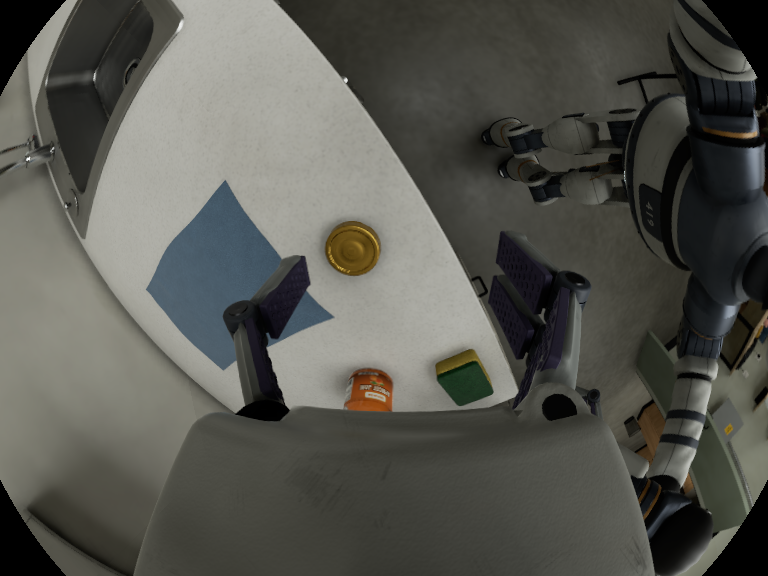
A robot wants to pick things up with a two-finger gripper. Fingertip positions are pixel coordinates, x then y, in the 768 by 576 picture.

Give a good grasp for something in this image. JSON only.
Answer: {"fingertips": [[320, 233], [386, 260]]}

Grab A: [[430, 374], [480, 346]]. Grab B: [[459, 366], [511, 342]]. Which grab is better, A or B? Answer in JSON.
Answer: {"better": "A", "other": "finger_hits_object"}

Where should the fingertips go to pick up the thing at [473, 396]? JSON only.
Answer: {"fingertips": [[433, 375], [484, 355]]}

